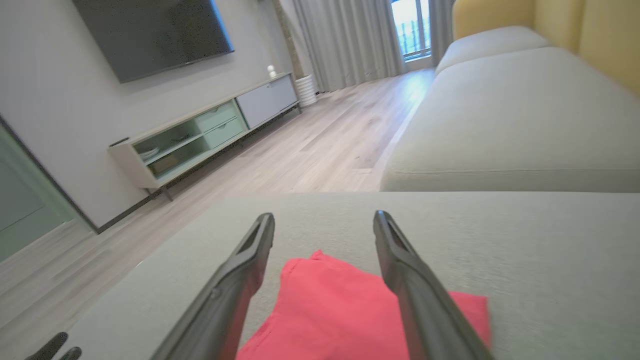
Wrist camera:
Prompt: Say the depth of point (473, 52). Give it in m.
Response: 1.347 m

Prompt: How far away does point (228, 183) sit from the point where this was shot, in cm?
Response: 183.9 cm

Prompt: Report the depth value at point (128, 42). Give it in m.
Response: 1.805 m

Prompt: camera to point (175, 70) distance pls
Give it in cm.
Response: 216.7 cm

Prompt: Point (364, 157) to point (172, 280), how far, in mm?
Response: 1257 mm

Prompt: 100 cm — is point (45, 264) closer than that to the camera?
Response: nope

